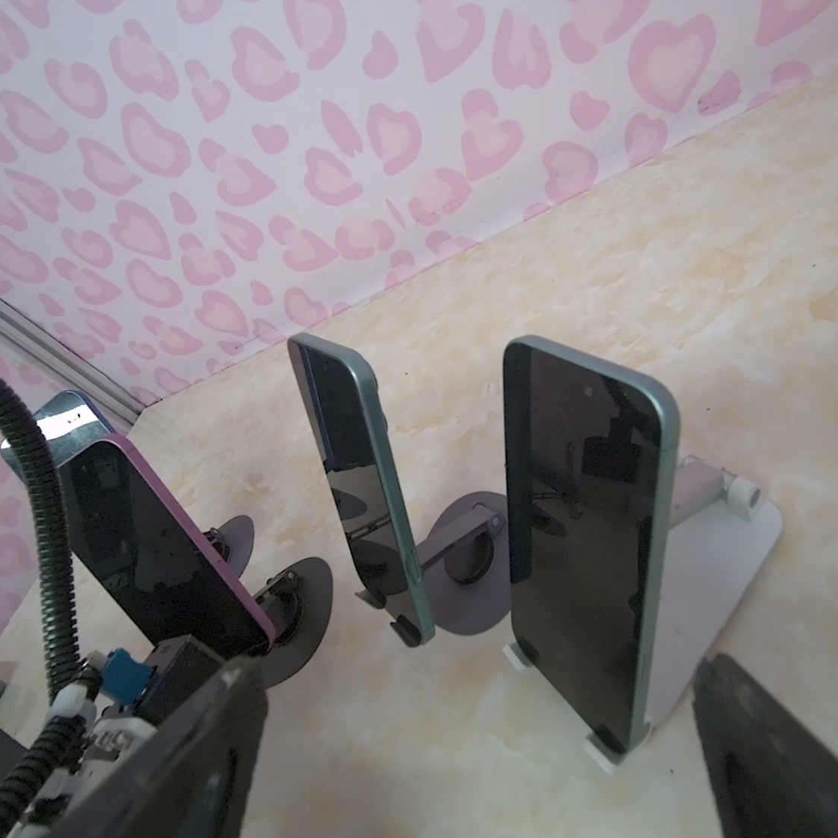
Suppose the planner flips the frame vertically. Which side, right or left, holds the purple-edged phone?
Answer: left
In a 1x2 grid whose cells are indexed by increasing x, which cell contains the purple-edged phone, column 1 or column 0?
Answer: column 0
